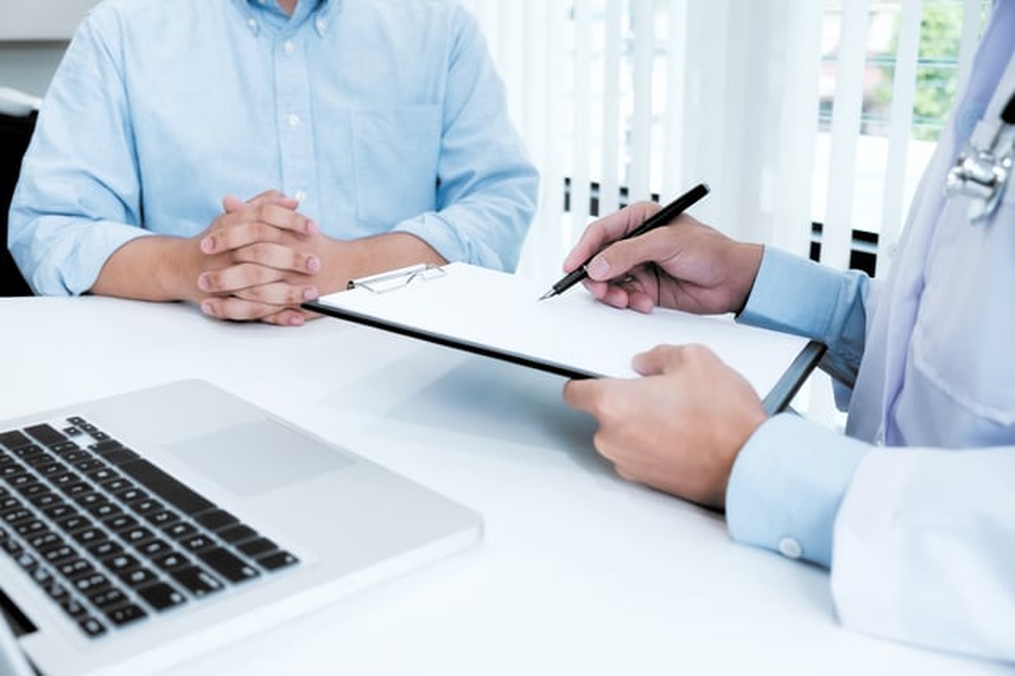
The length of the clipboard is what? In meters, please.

0.302 m

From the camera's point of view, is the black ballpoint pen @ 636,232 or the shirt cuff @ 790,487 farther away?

the black ballpoint pen

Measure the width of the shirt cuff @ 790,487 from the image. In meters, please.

0.066 m

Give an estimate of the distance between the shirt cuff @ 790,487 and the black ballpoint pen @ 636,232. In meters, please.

0.286 m

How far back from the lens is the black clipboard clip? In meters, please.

0.912 m

